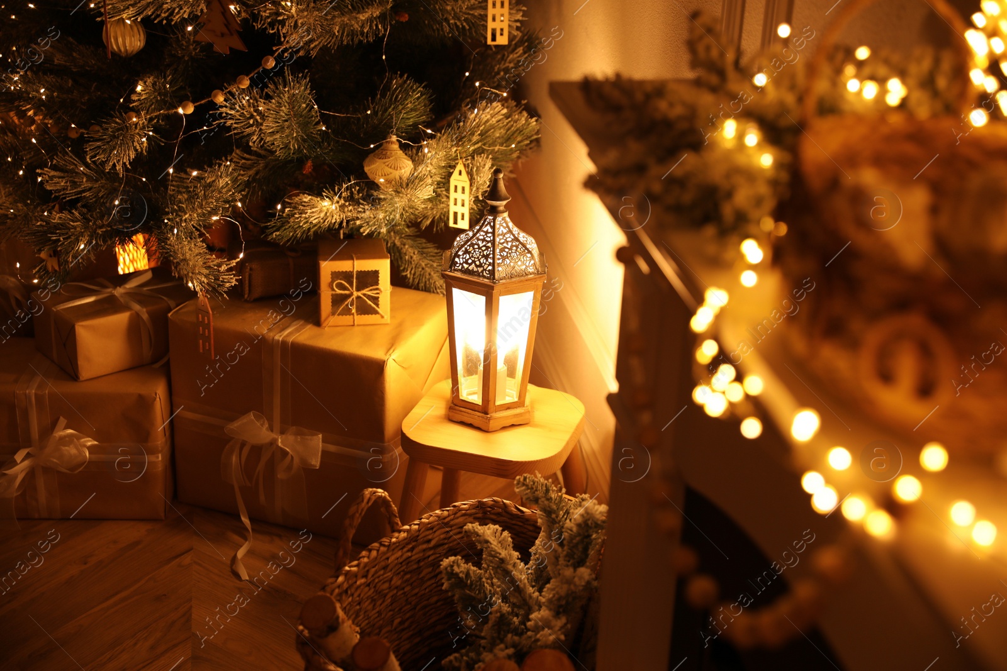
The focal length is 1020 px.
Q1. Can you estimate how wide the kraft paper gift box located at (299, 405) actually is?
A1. Approximately 0.42 m.

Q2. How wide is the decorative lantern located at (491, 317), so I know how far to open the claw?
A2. Approximately 0.13 m.

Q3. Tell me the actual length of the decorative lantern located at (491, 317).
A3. Approximately 0.38 m.

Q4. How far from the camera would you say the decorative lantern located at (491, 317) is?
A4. Approximately 1.47 m.

